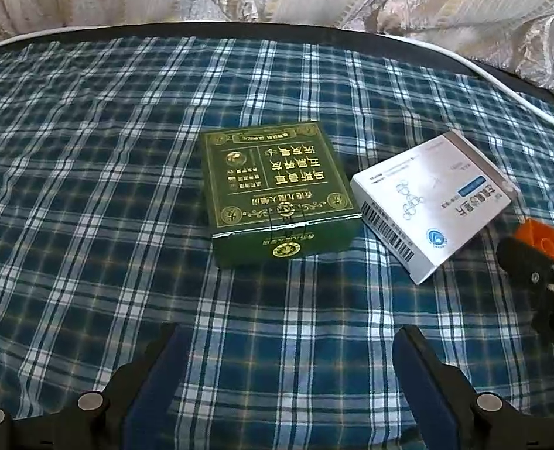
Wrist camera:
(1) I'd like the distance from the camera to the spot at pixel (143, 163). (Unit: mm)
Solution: The spot at pixel (143, 163) sits 203 mm from the camera.
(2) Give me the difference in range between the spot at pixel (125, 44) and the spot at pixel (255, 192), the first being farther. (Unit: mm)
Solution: The depth of the spot at pixel (125, 44) minus the depth of the spot at pixel (255, 192) comes out to 140 mm.
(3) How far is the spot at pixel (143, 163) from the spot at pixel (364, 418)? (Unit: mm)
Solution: The Euclidean distance from the spot at pixel (143, 163) to the spot at pixel (364, 418) measures 179 mm.
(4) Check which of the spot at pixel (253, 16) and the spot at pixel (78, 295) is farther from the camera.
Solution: Measured from the camera, the farther of the spot at pixel (253, 16) and the spot at pixel (78, 295) is the spot at pixel (253, 16).
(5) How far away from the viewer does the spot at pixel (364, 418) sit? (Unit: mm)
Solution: The distance between the lens and the spot at pixel (364, 418) is 129 mm.
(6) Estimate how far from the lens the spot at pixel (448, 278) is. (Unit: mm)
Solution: From the viewpoint of this photo, the spot at pixel (448, 278) is 172 mm away.
